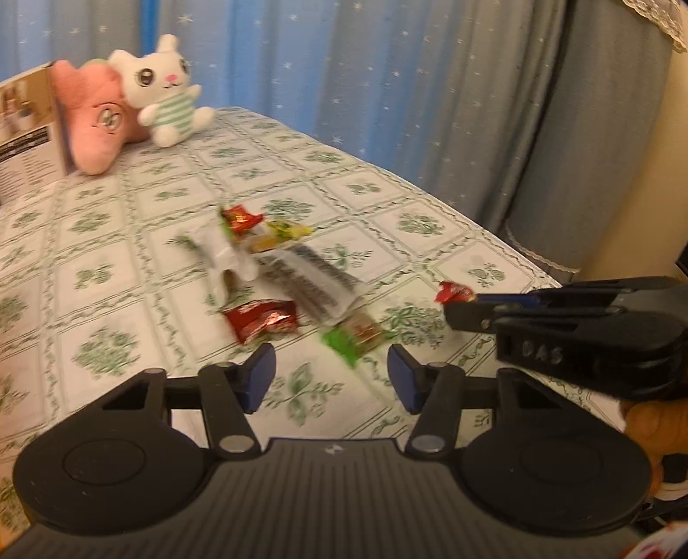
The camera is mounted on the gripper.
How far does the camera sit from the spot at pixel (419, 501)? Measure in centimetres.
4.6
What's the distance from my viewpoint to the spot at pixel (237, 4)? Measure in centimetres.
48.7
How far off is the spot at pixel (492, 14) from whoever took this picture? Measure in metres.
0.681
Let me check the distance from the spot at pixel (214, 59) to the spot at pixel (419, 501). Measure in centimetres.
75.8
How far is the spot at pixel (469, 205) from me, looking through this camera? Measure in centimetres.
111.5
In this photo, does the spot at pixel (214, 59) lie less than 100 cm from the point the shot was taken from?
yep
